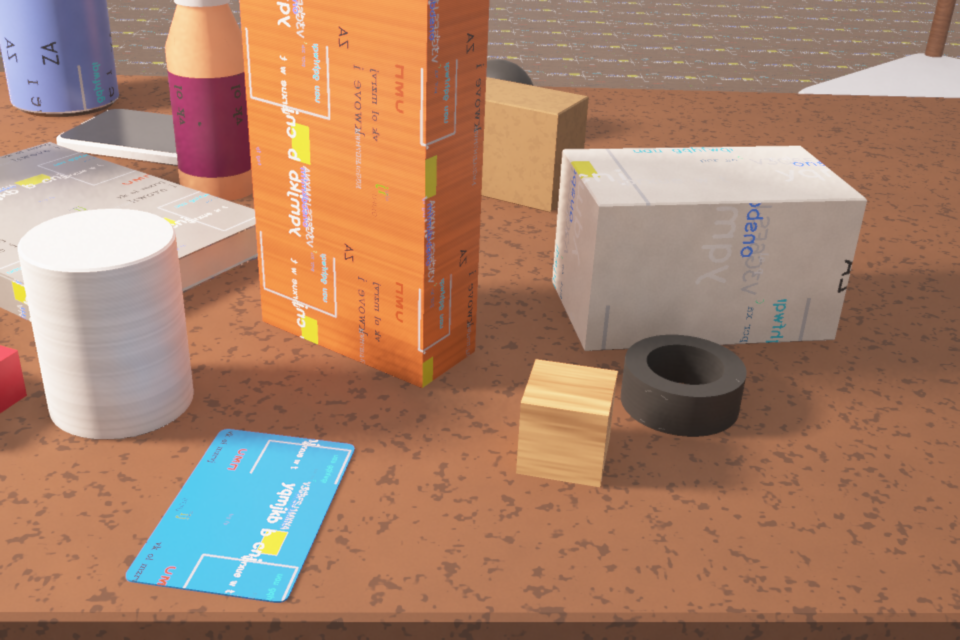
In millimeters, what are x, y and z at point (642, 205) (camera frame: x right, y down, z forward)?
(69, -48, 438)

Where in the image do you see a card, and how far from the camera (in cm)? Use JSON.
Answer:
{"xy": [245, 517], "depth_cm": 35.9}

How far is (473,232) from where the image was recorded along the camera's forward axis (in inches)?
17.01

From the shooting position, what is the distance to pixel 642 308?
0.463m

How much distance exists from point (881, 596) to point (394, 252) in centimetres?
21.7

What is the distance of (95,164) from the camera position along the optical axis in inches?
23.60

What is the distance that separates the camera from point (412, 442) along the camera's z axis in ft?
1.322

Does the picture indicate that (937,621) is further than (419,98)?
No

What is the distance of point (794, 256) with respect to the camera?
46.1 centimetres

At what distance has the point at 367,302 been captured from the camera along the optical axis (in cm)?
43.5

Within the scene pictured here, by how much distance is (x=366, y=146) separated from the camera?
0.402m

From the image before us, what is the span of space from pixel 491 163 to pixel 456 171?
0.697 ft

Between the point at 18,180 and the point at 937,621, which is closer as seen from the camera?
the point at 937,621

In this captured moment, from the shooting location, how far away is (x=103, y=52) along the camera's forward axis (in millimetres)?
730

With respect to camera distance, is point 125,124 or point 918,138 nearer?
point 125,124

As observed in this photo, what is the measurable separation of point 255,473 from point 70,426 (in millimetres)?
77

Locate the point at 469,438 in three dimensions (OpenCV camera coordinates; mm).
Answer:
(-4, 47, 407)

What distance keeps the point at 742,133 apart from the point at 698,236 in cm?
33.7
